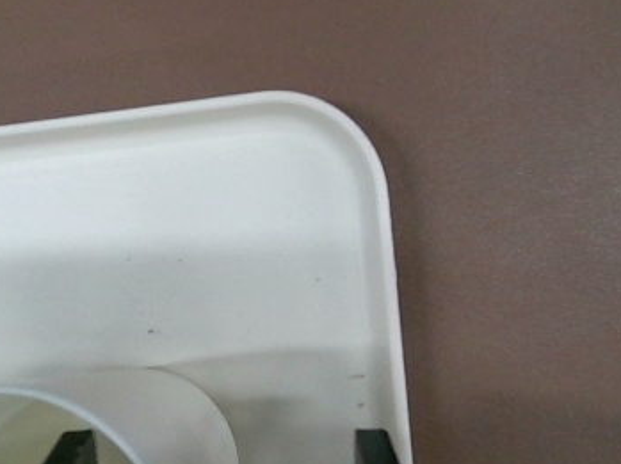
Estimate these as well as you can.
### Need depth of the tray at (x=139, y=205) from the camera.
21.5 centimetres

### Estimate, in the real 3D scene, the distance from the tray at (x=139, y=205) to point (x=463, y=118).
10.3 centimetres

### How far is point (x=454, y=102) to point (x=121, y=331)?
12.4 centimetres

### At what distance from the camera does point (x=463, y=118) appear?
20.7 centimetres

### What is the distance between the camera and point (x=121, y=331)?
21.5 centimetres

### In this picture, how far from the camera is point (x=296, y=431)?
20.7 centimetres

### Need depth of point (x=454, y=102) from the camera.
20.7 centimetres

